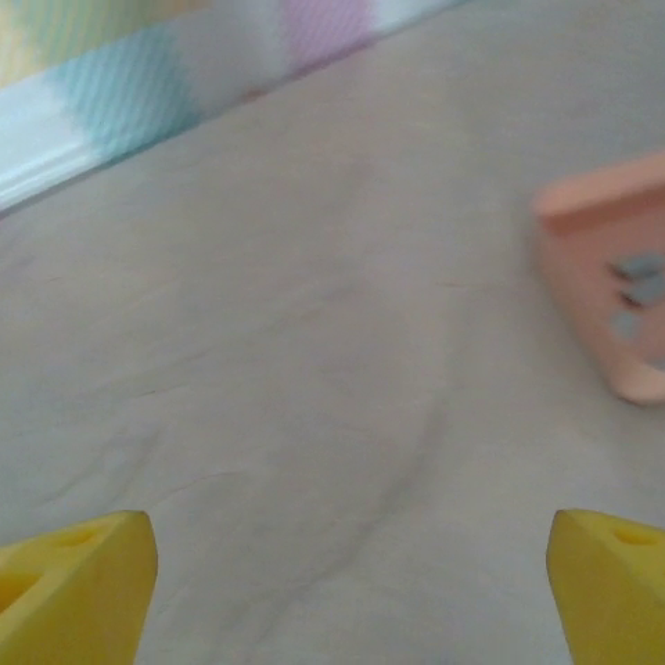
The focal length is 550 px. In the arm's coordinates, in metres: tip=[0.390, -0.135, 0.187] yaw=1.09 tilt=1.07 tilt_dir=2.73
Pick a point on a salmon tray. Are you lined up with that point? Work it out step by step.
Salmon tray: at (632, 222)
Spot straight below the gripper: (394, 642)
Gap right in the image ~ 0.160 m
Gap up in the image ~ 0.225 m
Image right, in the arm's axes = (cos(yaw), sin(yaw)) = (cos(1.09), sin(1.09)) = (0.462, 0.887)
Image up, in the arm's axes = (-sin(yaw), cos(yaw)) = (-0.887, 0.462)
Move = gap right * image right + gap up * image up = 0.160 * (0.462, 0.887) + 0.225 * (-0.887, 0.462) = (-0.126, 0.246) m
New position = tip + move = (0.390, -0.135) + (-0.126, 0.246) = (0.264, 0.111) m
Distance to move = sqrt((-0.126)**2 + 0.246**2) = 0.276 m
Lined up (within 0.02 m)? 0.276 >= 0.02, so no
